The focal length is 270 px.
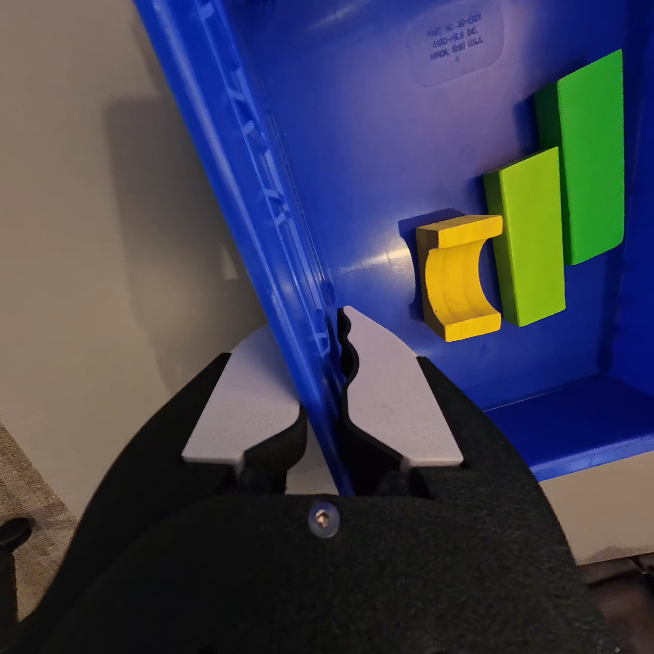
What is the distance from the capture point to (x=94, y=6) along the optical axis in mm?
116

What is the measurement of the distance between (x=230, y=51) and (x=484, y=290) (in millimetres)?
160

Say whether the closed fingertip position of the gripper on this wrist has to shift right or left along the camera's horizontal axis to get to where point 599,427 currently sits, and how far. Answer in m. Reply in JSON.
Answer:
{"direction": "right", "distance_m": 0.172}

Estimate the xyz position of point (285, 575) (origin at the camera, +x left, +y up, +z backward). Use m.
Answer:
(0.007, -0.039, -0.043)

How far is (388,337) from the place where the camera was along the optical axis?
0.104 metres

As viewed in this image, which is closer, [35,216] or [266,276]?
[266,276]

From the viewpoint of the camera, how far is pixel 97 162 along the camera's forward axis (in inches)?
5.35

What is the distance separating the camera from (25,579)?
1.324m

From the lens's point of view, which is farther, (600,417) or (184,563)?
(600,417)

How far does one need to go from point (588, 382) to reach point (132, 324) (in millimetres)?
310

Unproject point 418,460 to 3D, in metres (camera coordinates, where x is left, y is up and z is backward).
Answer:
(-0.021, -0.031, -0.064)

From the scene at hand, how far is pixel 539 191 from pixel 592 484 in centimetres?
28.3

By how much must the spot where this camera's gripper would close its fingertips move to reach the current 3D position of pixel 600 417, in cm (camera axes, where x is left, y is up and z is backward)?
(-17.6, -6.6, -3.2)

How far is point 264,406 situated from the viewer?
0.076 m

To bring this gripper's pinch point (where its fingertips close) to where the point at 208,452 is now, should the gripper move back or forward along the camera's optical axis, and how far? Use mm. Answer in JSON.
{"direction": "back", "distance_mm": 80}

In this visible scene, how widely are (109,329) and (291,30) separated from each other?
0.592ft

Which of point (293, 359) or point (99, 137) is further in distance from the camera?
point (99, 137)

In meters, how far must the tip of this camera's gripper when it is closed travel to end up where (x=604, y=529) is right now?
0.385

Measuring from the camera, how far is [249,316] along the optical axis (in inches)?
6.75

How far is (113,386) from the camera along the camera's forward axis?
18.2 centimetres

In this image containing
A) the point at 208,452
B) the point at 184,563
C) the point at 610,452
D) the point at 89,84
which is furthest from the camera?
the point at 610,452

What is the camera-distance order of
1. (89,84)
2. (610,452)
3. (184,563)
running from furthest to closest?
(610,452) → (89,84) → (184,563)

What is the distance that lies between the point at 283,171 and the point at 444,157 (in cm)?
8.1

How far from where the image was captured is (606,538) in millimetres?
290

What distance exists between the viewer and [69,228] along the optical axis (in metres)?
0.146

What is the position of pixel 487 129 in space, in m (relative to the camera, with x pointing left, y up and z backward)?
(-0.079, 0.097, -0.135)
